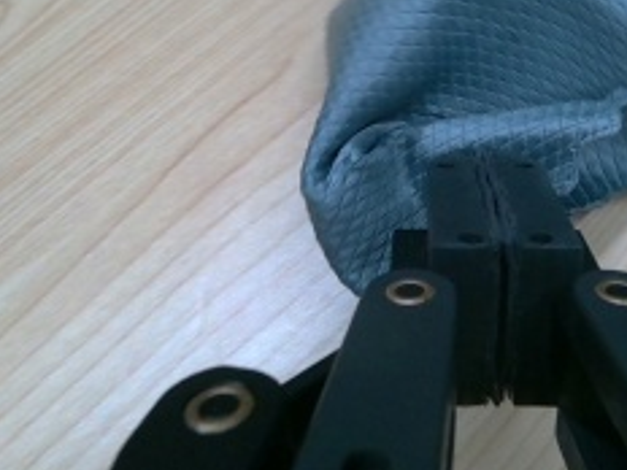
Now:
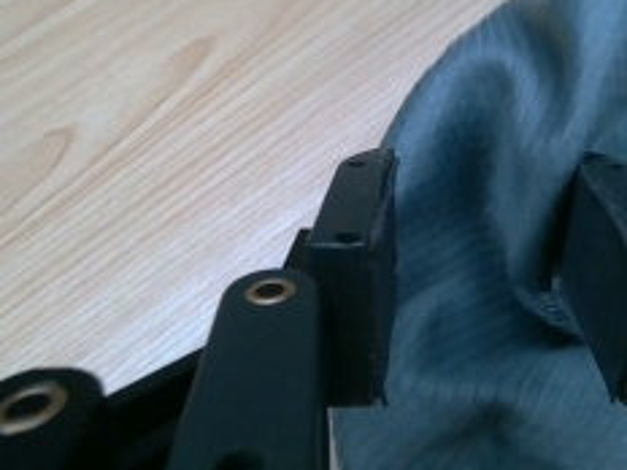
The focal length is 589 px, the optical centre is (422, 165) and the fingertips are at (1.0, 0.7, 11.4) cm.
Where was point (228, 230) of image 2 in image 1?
[156, 57]
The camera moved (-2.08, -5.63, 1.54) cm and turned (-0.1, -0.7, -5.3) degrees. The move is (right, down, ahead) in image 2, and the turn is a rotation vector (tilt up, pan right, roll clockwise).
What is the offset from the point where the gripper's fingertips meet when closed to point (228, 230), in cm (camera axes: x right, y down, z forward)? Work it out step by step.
Match in image 1: (156, 57)
Lens distortion: small
With the camera's turn undone = (156, 57) rotated by (0.1, 0.7, 5.3) degrees = (176, 33)
Shift in y = 33 - 230 = -197 px
Pixels from centre = 33 - 165 = -132 px
Depth = (focal length * move down - pixels from centre * move ahead) / shift = (589 * (-5.63) - (-132) * 1.54) / (-197) = (-3316.07 - (-203.28)) / (-197) = -3112.79 / (-197) = 15.8 cm
Right of the camera = (x - centre x) * depth / focal length = (228 - 422) * 15.8 / 589 = -5.2 cm
Down from the camera = (y - centre y) * depth / focal length = (230 - 165) * 15.8 / 589 = 1.7 cm
Offset = (right, down, depth) - fingertips = (-5.2, 1.7, 15.8) - (1.0, 0.7, 11.4) = (-6.2, 1.0, 4.4) cm
Between the fingers? no
